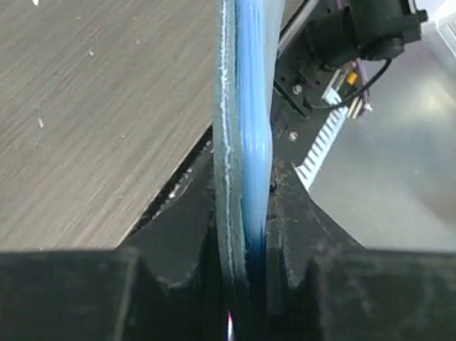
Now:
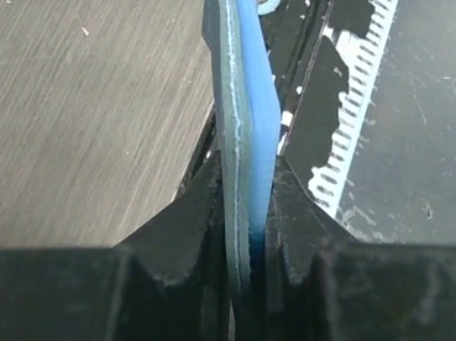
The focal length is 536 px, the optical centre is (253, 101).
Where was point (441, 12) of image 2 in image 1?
[349, 193]
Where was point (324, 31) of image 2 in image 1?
hidden
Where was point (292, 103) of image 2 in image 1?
hidden
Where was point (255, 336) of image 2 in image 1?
on the gripper
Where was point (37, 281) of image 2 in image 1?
on the gripper
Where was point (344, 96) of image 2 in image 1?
hidden
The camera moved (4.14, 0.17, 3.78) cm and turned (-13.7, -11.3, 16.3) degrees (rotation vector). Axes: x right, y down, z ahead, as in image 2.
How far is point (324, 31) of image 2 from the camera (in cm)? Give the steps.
In image 1: hidden, so can't triangulate
Depth by eye ≈ 49.5 cm
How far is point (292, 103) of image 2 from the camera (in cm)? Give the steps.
In image 1: hidden, so can't triangulate
Depth by eye ≈ 46.6 cm
